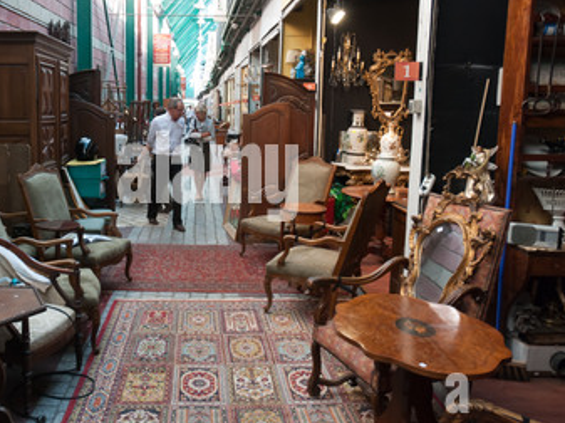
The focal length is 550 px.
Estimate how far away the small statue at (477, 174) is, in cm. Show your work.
Edge pixels: (484, 148), (481, 201)
True size ≈ 31.9 cm
Size in pixels = sqrt((484 - 481)^2 + (201 - 148)^2) = 53 px
Depth = focal length * true size / size in pixels = 550 * 31.9 / 53 = 331.0 cm
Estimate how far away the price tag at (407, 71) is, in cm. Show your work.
Edge pixels: (394, 71), (420, 71)
True size ≈ 18.8 cm
Size in pixels = 420 - 394 = 26 px
Depth = focal length * true size / size in pixels = 550 * 18.8 / 26 = 397.7 cm
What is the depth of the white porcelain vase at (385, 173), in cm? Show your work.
Edge pixels: (391, 156), (391, 188)
True size ≈ 32.2 cm
Size in pixels = 188 - 156 = 32 px
Depth = focal length * true size / size in pixels = 550 * 32.2 / 32 = 553.4 cm
